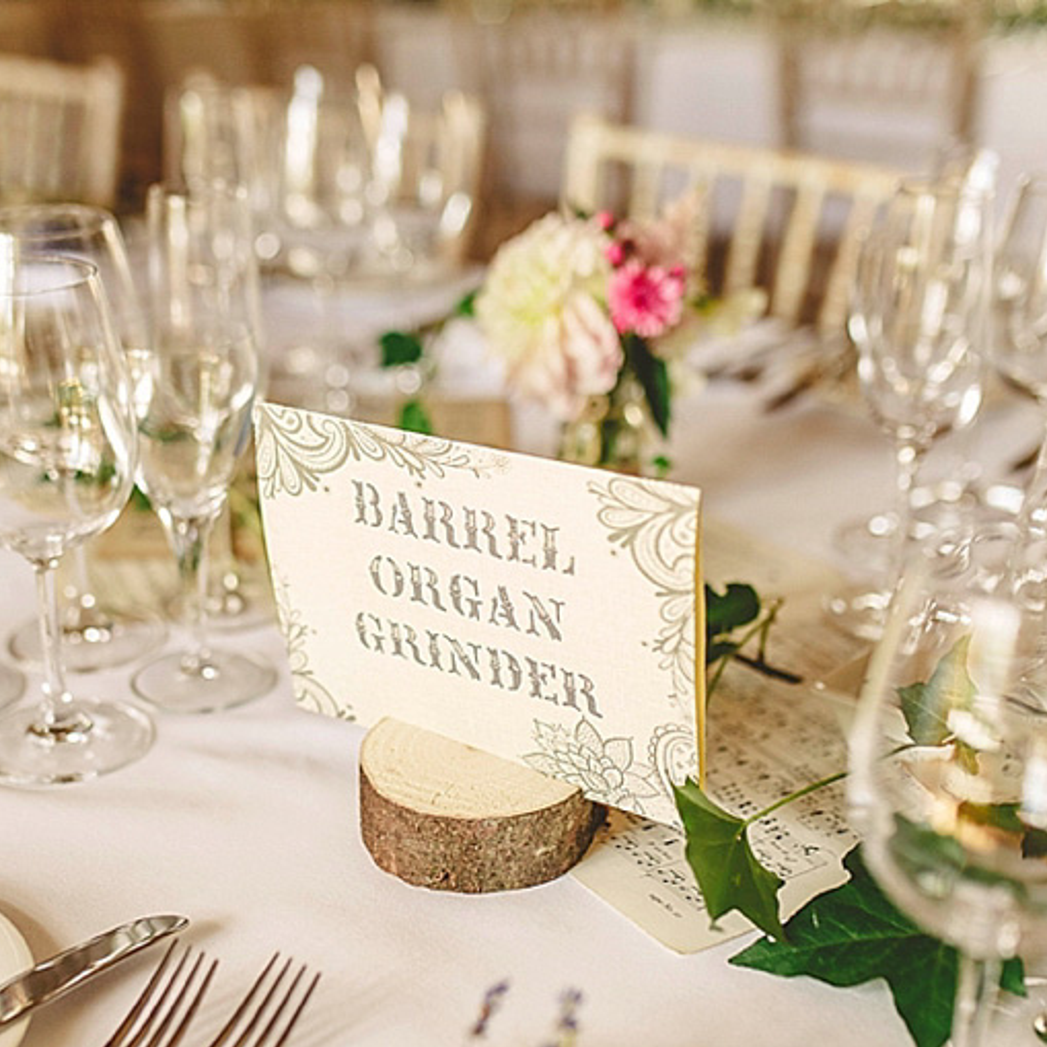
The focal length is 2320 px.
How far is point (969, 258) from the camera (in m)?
0.941
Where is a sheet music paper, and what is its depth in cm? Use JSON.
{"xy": [751, 764], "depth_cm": 81.5}
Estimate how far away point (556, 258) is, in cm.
94.7
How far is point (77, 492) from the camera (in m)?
0.788
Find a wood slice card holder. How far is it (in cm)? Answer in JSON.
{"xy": [465, 813], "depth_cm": 73.4}
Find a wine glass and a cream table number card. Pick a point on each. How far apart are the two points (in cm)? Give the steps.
Wine glass: at (33, 470), depth ≈ 77.9 cm
Cream table number card: at (492, 599), depth ≈ 74.2 cm
Difference across the image ≈ 16.0 cm
Depth difference = 77.9 - 74.2 = 3.7 cm
Distance = sqrt(difference across the image^2 + depth difference^2) = sqrt(16.0^2 + 3.7^2) = 16.4 cm
